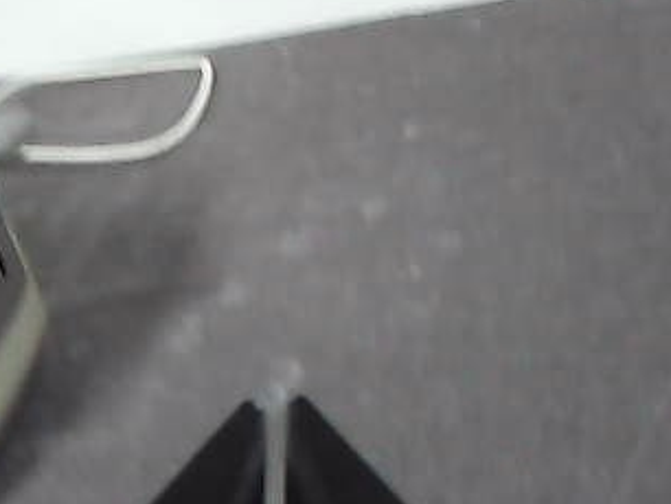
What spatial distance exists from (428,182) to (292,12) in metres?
0.275

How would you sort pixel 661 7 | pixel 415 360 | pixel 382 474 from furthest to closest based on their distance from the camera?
1. pixel 661 7
2. pixel 415 360
3. pixel 382 474

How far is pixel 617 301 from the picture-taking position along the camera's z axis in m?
0.410

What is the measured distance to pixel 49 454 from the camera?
0.393 m

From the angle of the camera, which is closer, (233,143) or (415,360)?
(415,360)

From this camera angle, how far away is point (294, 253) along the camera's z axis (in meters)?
0.488

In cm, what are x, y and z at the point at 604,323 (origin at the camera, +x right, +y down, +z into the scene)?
(10.5, 2.8, 39.9)

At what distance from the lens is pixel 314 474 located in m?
0.100

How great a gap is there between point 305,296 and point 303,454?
1.138 ft

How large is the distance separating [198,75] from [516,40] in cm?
22.8

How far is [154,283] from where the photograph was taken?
1.595ft

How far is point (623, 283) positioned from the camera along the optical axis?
0.418 m

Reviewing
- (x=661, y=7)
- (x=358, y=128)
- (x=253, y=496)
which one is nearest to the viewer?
(x=253, y=496)

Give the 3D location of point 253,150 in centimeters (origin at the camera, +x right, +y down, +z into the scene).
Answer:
(-5.0, -6.2, 59.5)

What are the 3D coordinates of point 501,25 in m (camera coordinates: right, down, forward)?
(0.114, -0.157, 0.684)

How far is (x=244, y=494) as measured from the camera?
0.098 meters

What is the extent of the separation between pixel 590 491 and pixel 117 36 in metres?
0.556

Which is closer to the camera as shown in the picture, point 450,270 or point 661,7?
point 450,270

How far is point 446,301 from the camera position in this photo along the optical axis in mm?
431

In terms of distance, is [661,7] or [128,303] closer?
[128,303]

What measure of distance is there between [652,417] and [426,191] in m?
0.194

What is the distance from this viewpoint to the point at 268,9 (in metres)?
0.739

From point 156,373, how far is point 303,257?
9.8 centimetres
